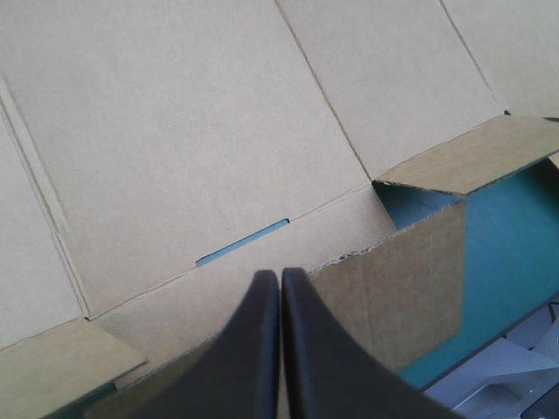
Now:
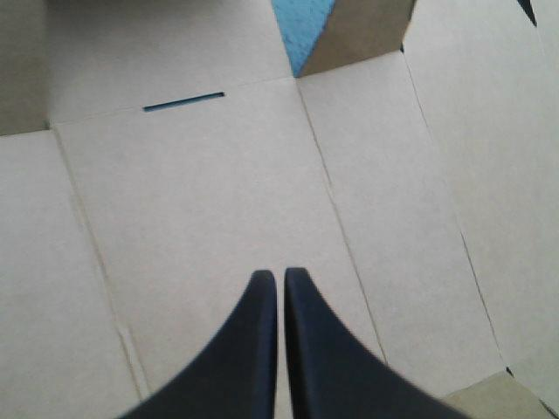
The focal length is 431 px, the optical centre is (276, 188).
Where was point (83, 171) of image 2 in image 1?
out of view
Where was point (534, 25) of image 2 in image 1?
out of view
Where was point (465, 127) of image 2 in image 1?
out of view
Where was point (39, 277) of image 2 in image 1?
out of view
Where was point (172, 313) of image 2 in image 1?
[59, 61]
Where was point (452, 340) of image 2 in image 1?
[427, 92]
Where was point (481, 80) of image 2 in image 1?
out of view
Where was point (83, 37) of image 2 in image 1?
out of view
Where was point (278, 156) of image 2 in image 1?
out of view
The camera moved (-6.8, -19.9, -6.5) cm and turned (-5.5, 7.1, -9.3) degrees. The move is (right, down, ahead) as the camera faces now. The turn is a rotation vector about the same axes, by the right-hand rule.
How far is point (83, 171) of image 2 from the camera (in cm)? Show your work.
In image 1: out of view, so can't triangulate
Depth by eye ≈ 28.3 cm
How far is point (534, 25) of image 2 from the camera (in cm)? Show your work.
In image 1: out of view, so can't triangulate
Depth by eye ≈ 43.7 cm
